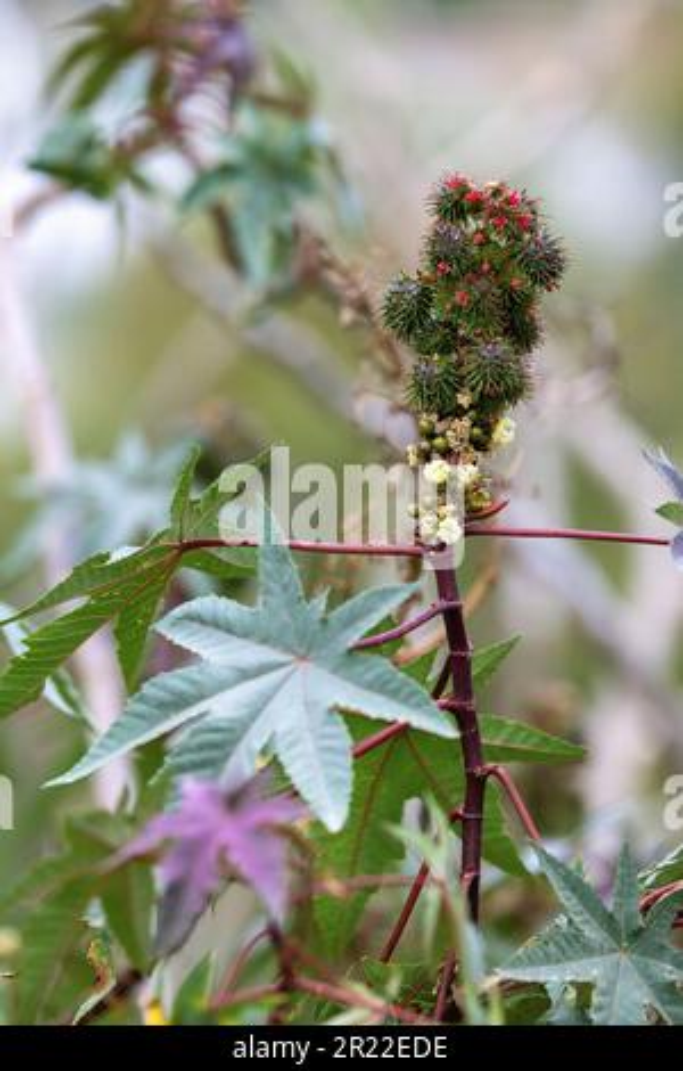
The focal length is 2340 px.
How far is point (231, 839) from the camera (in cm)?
101.6
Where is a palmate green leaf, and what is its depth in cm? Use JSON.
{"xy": [276, 687], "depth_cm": 111.7}
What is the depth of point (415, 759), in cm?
123.6
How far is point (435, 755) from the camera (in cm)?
123.8
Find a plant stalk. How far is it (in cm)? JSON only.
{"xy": [467, 734], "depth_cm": 117.0}
